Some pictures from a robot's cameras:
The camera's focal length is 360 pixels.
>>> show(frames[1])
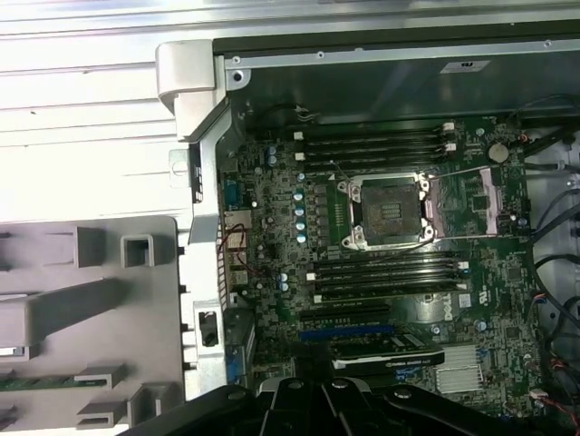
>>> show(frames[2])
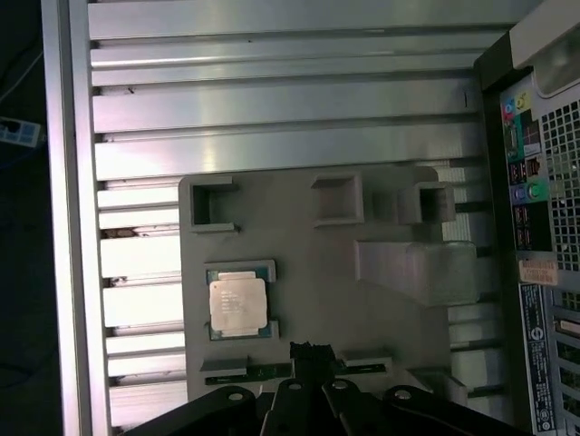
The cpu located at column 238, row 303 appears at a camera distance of 10.8in.
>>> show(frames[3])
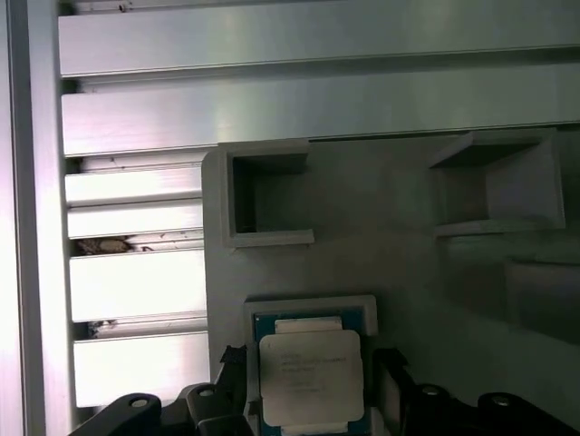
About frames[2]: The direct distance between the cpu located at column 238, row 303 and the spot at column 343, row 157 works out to 5.9in.
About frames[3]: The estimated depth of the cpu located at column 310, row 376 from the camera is 5.9in.
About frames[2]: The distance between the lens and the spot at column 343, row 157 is 12.0in.
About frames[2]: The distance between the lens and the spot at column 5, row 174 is 42.1in.
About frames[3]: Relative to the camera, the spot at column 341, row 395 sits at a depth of 5.9in.
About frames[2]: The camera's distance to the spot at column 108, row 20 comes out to 11.8in.
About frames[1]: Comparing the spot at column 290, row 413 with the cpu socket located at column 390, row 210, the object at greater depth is the cpu socket located at column 390, row 210.
